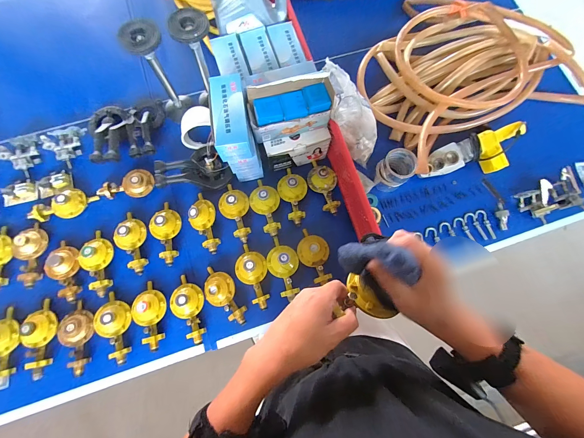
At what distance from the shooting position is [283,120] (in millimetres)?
658

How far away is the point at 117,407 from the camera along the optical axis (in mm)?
1408

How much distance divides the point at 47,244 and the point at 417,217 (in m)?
1.051

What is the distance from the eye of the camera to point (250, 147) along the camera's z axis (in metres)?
0.640

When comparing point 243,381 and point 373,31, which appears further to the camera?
point 373,31

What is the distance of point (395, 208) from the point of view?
2.671ft

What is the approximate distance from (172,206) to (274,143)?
35.7 centimetres

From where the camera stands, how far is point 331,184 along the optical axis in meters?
0.777

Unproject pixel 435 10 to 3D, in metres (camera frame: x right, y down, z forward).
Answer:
(0.482, -0.702, 0.916)

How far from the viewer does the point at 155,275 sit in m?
0.728

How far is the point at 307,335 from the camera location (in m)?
0.328

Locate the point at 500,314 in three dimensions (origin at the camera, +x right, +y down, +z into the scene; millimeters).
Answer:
(1461, 671, 1908)

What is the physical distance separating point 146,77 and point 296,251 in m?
0.766

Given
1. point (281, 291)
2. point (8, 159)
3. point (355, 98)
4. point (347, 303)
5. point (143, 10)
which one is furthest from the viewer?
point (143, 10)

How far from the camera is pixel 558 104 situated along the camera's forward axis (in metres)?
0.866

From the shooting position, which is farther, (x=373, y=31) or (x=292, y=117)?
(x=373, y=31)

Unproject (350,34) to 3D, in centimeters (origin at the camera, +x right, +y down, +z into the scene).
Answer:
(23.6, -74.3, 109.7)

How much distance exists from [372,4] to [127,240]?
1.190 meters

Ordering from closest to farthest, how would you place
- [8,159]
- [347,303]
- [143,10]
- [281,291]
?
1. [347,303]
2. [281,291]
3. [8,159]
4. [143,10]

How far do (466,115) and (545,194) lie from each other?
1.046ft

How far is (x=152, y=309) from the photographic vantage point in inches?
26.55

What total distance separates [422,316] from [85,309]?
805mm

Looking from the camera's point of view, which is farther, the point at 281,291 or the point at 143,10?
the point at 143,10
